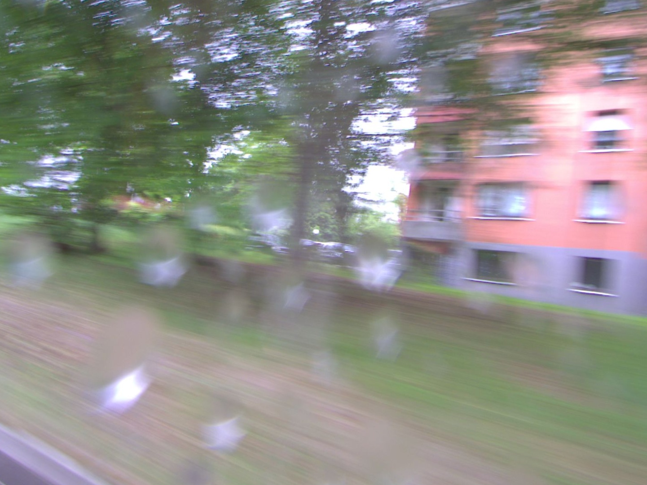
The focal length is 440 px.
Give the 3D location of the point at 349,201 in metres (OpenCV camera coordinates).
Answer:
(0.28, -0.43, 4.88)

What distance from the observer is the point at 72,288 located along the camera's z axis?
652 centimetres

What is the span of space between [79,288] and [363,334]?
4397mm

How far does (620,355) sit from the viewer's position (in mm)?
4959

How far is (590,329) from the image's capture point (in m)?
6.50

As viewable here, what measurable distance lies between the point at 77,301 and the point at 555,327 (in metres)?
6.54

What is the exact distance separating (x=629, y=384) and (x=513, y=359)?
997mm

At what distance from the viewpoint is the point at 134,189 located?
5.62 metres

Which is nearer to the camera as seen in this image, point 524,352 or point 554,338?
point 524,352

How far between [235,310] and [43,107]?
4.02 meters

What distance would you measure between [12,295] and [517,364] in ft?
21.1

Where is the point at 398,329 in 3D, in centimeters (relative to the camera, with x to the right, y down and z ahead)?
(91, 104, 553)

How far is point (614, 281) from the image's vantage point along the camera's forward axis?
17184 millimetres

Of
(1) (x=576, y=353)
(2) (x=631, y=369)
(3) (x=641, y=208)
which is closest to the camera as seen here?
(2) (x=631, y=369)

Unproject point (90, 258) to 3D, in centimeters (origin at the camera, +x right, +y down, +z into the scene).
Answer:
(-503, 32, 923)

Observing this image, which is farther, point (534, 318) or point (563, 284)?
point (563, 284)

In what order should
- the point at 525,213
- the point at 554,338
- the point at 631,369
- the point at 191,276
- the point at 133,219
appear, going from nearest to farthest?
the point at 631,369
the point at 554,338
the point at 191,276
the point at 525,213
the point at 133,219

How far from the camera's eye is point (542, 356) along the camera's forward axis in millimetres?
5061

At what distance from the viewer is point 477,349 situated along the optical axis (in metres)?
5.09

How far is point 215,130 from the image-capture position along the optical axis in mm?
5300

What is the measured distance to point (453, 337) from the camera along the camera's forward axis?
5405mm

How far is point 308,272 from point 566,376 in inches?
108

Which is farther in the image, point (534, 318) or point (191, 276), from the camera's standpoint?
point (191, 276)
